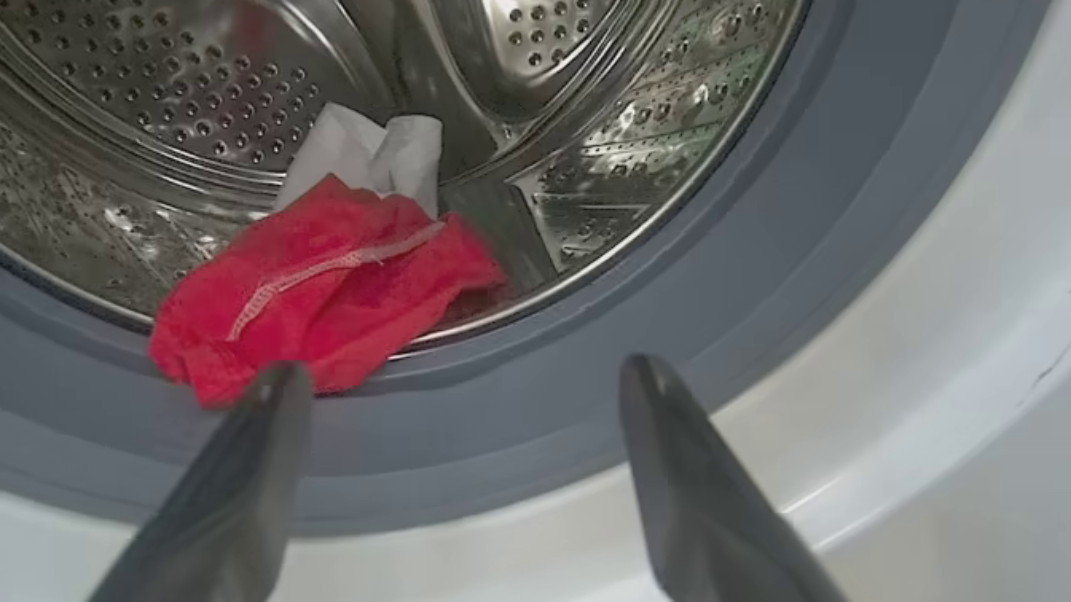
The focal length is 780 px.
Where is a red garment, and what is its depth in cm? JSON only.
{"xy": [338, 276], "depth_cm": 30.7}
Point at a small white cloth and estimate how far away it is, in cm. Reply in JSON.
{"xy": [373, 156], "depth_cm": 44.7}
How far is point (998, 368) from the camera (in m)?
0.251
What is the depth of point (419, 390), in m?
0.286
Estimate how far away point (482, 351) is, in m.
0.299
